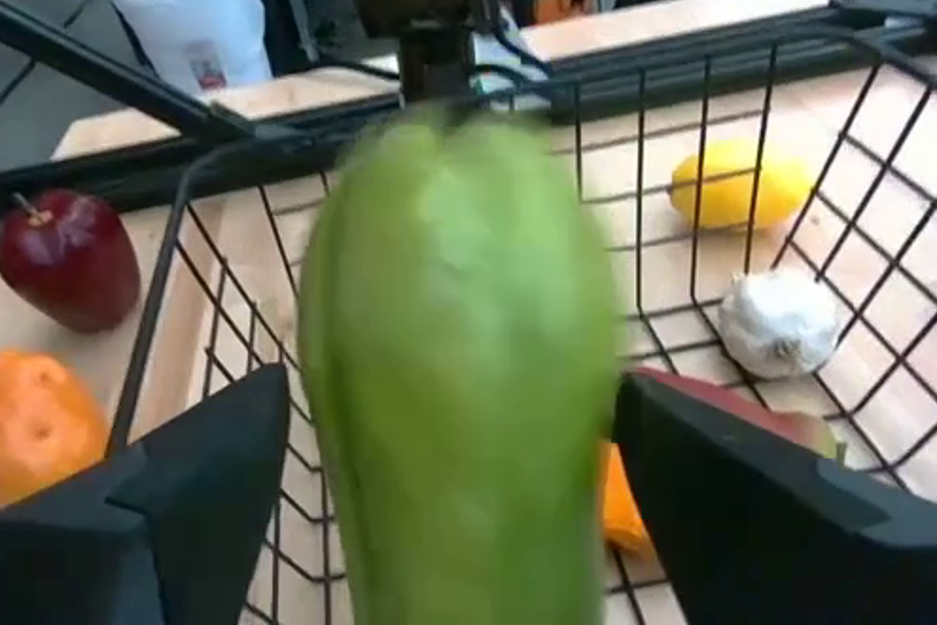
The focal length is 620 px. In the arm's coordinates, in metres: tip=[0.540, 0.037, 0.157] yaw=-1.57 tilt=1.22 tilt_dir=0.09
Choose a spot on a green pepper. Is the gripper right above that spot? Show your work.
Green pepper: pixel (455, 339)
Going straight down, the gripper lands at: (463, 392)
Offset right in the image ~ 0.002 m
Offset up in the image ~ -0.009 m, after correcting for the viewing angle (in raw pixels, the point is above the landing spot)
Image right, in the arm's axes = (cos(yaw), sin(yaw)) = (cos(-1.57), sin(-1.57)) = (0.001, -1.000)
Image up, in the arm's axes = (-sin(yaw), cos(yaw)) = (1.000, 0.001)
Move = offset right * image right + offset up * image up = 0.002 * (0.001, -1.000) + (-0.009) * (1.000, 0.001) = (-0.009, -0.002) m
Goal = tip + move = (0.540, 0.037) + (-0.009, -0.002) = (0.531, 0.035) m
Length of the move = sqrt((-0.009)**2 + (-0.002)**2) = 0.009 m
Lined up (within 0.02 m)? 0.009 < 0.02, so yes
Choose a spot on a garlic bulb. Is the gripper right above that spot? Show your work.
Garlic bulb: pixel (778, 322)
Going straight down, the gripper lands at: (463, 392)
Offset right in the image ~ 0.122 m
Offset up in the image ~ 0.114 m
Image right, in the arm's axes = (cos(yaw), sin(yaw)) = (cos(-1.57), sin(-1.57)) = (0.001, -1.000)
Image up, in the arm's axes = (-sin(yaw), cos(yaw)) = (1.000, 0.001)
Move = offset right * image right + offset up * image up = 0.122 * (0.001, -1.000) + 0.114 * (1.000, 0.001) = (0.114, -0.122) m
Goal = tip + move = (0.540, 0.037) + (0.114, -0.122) = (0.654, -0.085) m
Length of the move = sqrt(0.114**2 + (-0.122)**2) = 0.167 m
Lined up (within 0.02 m)? 0.167 >= 0.02, so no
